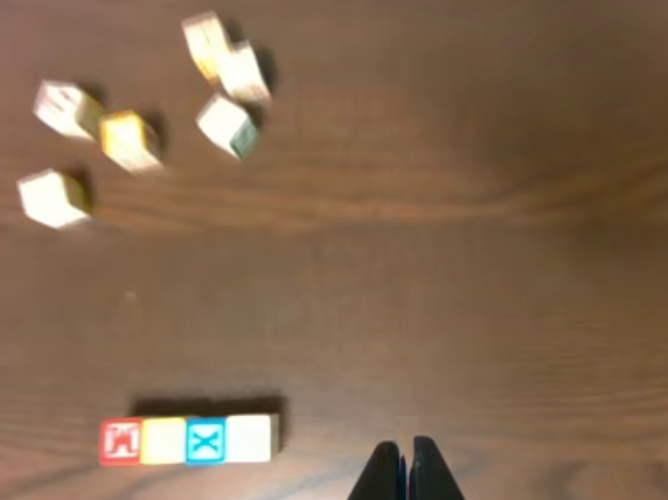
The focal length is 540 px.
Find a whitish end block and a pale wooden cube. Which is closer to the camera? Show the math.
Whitish end block: at (253, 429), depth ≈ 37.3 cm
Pale wooden cube: at (55, 198), depth ≈ 41.0 cm
Depths: 37.3 < 41.0
Closer to the camera: whitish end block
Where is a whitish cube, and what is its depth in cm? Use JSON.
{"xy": [205, 32], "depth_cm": 42.9}
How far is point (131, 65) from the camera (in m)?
0.461
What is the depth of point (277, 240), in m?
0.426
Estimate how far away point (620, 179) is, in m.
0.418
